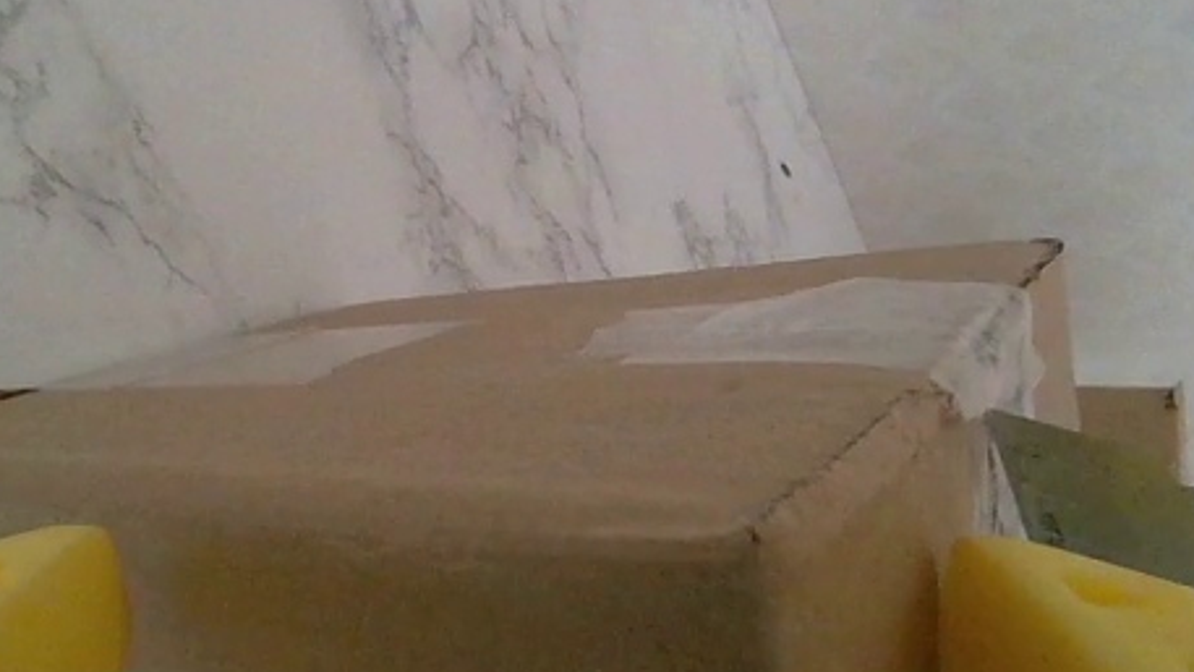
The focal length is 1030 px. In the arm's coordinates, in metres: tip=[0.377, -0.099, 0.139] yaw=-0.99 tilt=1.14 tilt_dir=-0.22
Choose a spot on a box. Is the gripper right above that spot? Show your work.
Box: pixel (534, 592)
Going straight down, the gripper lands at: (526, 586)
Error right in the picture ~ -0.020 m
Error up in the picture ~ 0.002 m
Picture right, in the arm's axes = (cos(yaw), sin(yaw)) = (cos(-0.99), sin(-0.99)) = (0.549, -0.836)
Picture up, in the arm's axes = (-sin(yaw), cos(yaw)) = (0.836, 0.549)
Move = error right * picture right + error up * picture up = -0.020 * (0.549, -0.836) + 0.002 * (0.836, 0.549) = (-0.009, 0.018) m
Target = tip + move = (0.377, -0.099) + (-0.009, 0.018) = (0.368, -0.081) m
Distance to move = sqrt((-0.009)**2 + 0.018**2) = 0.02012 m
Lined up (within 0.02 m)? 0.02012 >= 0.02, so no
